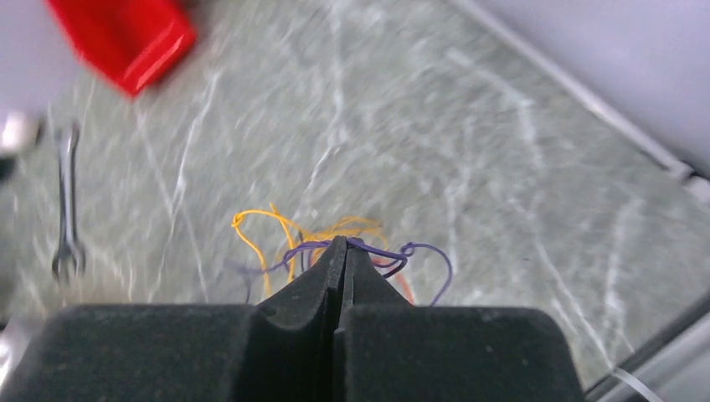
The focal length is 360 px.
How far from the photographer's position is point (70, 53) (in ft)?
1.702

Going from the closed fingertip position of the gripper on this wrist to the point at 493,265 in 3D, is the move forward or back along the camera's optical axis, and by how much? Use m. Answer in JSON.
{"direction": "forward", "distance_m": 0.184}

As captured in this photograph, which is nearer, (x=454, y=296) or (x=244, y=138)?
(x=454, y=296)

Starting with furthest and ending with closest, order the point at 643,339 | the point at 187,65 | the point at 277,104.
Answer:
1. the point at 187,65
2. the point at 277,104
3. the point at 643,339

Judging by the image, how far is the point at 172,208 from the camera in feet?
1.466

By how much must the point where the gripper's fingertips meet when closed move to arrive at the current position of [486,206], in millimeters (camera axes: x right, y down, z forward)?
(124, -12, 194)

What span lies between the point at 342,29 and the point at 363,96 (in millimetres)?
91

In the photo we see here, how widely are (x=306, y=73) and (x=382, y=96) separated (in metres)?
0.100

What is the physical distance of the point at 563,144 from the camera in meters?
0.333

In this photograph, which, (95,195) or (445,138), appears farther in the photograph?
(95,195)

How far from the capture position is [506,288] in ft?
1.073

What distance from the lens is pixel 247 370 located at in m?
0.034

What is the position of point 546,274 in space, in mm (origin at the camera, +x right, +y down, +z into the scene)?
(164, 66, 320)

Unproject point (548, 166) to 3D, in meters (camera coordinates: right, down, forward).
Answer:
(0.173, -0.031, 0.334)

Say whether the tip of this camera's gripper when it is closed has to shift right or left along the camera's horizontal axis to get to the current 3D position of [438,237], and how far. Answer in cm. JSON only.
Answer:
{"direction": "right", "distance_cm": 8.0}

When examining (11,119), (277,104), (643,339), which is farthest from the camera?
(11,119)

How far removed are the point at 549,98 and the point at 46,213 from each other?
65.6 centimetres

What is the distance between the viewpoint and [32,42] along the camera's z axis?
484 millimetres

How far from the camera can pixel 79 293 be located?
467 mm

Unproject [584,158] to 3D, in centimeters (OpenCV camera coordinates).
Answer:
(20.2, -3.7, 32.6)

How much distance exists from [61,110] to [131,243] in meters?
0.253

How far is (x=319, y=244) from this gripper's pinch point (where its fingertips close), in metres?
0.239

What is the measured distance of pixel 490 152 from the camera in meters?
0.351

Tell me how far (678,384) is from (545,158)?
0.673ft

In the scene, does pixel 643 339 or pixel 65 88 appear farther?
pixel 65 88

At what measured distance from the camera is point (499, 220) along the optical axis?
1.110ft

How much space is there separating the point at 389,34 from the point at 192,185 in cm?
29.4
